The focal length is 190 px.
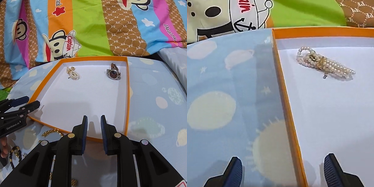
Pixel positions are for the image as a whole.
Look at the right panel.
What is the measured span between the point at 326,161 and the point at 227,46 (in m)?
0.20

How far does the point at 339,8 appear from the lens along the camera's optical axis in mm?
328

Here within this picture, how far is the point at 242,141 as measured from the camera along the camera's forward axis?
0.487ft

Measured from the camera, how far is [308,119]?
16.3 centimetres

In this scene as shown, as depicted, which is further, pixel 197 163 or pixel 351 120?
pixel 351 120

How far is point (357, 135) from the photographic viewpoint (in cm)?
15.0

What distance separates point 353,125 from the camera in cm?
15.6

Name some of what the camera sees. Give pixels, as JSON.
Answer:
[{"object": "pearl strand", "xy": [324, 63]}]

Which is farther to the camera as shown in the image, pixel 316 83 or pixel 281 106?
pixel 316 83

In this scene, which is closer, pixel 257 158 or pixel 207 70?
pixel 257 158

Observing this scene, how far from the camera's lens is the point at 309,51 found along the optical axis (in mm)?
227

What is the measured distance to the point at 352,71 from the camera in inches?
8.06

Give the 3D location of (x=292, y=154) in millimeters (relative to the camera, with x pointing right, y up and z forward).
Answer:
(9, -46, 140)

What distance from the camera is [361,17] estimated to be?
12.83 inches

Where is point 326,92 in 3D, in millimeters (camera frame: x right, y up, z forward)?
(46, 1, 186)

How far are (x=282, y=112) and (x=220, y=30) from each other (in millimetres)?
210

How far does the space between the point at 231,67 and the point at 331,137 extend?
0.14m

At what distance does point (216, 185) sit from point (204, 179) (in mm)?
55
